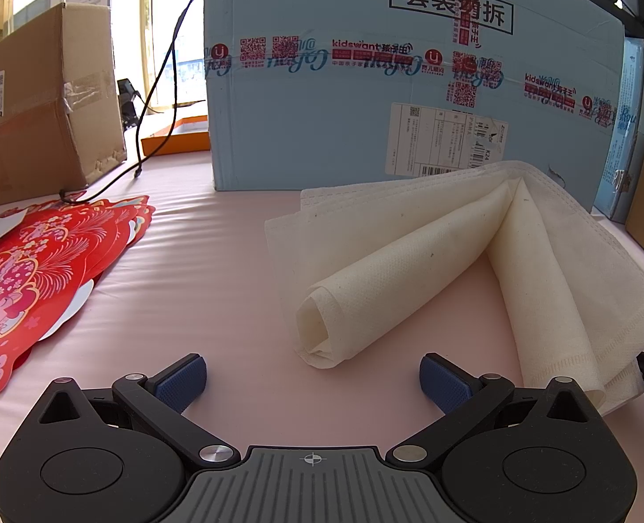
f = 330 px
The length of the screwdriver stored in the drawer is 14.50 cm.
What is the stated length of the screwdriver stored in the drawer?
14.50 cm
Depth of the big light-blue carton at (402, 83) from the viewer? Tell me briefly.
Depth: 10.6 inches.
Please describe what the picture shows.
A two-fingered gripper faces a pale pink surface holding a folded cream fabric item and red patterned paper-like pieces, with a light blue carton and a brown cardboard box behind them.
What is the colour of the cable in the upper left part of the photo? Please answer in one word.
Black
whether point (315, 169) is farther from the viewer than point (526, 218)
yes
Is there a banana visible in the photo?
No, there is not.
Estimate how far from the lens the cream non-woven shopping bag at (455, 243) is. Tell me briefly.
Roughly 6.4 inches.
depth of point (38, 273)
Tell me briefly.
Looks like 7.9 inches.
